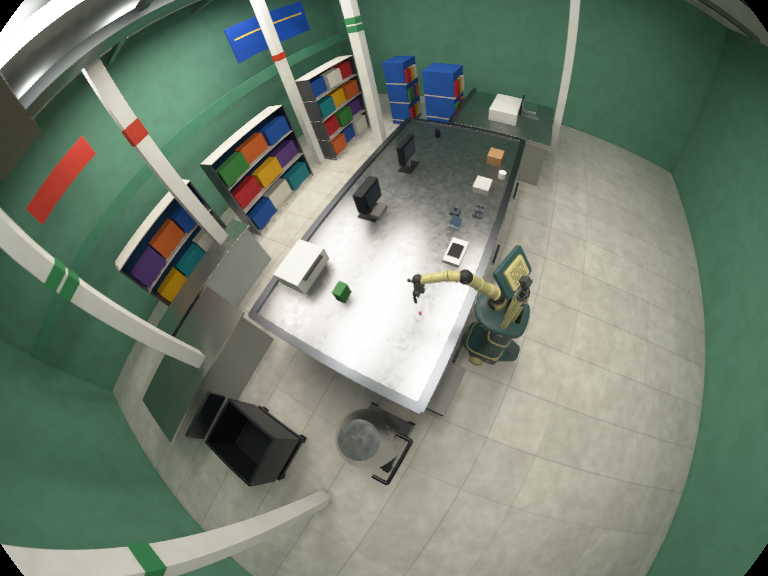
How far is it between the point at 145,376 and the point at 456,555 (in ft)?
17.373

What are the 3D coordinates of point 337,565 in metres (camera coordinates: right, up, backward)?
(-0.504, -3.005, -1.905)

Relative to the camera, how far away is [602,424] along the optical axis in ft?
7.100

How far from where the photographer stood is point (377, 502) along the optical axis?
7.440ft

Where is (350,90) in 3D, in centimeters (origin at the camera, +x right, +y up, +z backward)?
(-66.1, 389.8, -450.3)

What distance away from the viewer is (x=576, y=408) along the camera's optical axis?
2341 mm

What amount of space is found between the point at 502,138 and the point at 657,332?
11.546 ft

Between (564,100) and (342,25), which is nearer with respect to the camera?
(564,100)

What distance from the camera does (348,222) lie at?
9.621 feet

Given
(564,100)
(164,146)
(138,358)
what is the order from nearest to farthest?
1. (164,146)
2. (564,100)
3. (138,358)

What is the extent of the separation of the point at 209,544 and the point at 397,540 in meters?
2.047

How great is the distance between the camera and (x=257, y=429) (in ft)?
8.588

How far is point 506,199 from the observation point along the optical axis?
8.844 ft

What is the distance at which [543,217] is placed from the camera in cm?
361.6

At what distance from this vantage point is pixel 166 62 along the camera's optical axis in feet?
8.006

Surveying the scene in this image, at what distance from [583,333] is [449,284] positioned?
1951 mm

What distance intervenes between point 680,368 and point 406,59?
6959mm

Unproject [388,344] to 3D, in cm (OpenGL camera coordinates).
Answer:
(3.6, -45.4, -220.3)

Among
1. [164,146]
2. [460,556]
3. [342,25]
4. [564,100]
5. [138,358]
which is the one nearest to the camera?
[460,556]

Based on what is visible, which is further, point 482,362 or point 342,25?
point 342,25

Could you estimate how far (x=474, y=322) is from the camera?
280.6 centimetres

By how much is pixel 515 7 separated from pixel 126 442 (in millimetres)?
10493

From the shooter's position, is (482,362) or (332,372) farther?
(332,372)
